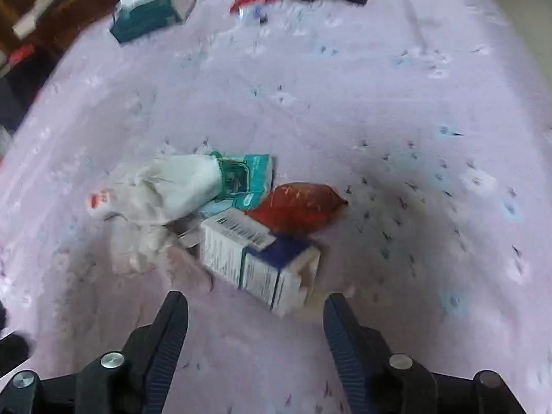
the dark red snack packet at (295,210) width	4cm
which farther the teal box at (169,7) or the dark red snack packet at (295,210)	the teal box
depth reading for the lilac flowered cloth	24cm
